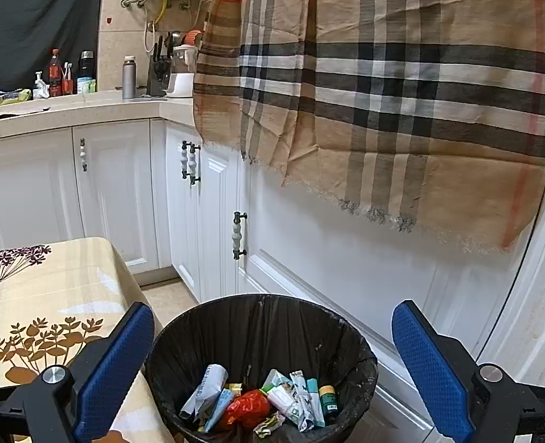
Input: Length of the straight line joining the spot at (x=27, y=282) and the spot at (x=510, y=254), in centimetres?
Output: 57.8
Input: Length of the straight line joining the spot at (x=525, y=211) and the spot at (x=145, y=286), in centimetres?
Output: 141.5
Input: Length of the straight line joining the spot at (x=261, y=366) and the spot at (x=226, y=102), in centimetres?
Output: 48.6
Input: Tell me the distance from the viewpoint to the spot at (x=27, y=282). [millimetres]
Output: 339
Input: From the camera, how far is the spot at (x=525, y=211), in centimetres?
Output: 25.2
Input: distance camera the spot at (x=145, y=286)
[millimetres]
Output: 1375
